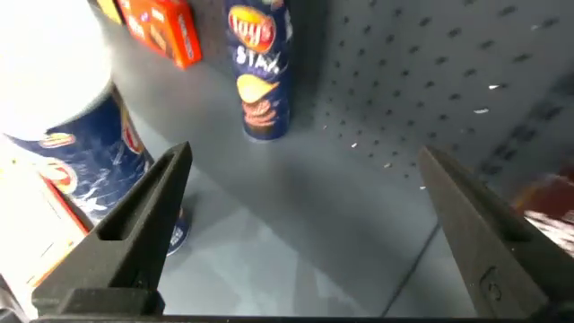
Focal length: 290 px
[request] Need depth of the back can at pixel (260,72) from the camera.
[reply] The camera is 0.314 m from the back can at pixel (260,72).
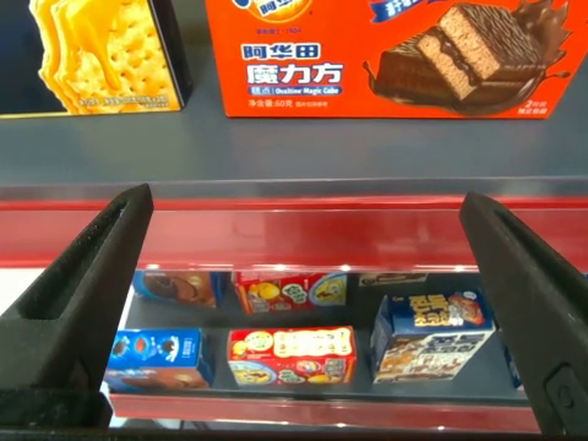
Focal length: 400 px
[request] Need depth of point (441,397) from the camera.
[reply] The camera is 0.505 m from point (441,397).
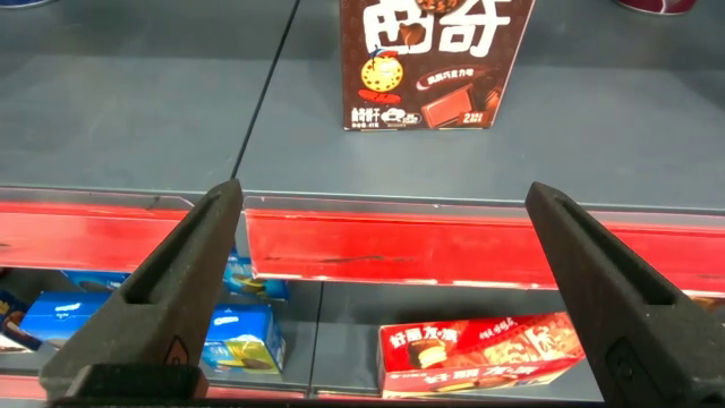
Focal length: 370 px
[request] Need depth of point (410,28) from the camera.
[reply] The camera is 0.180 m from point (410,28).
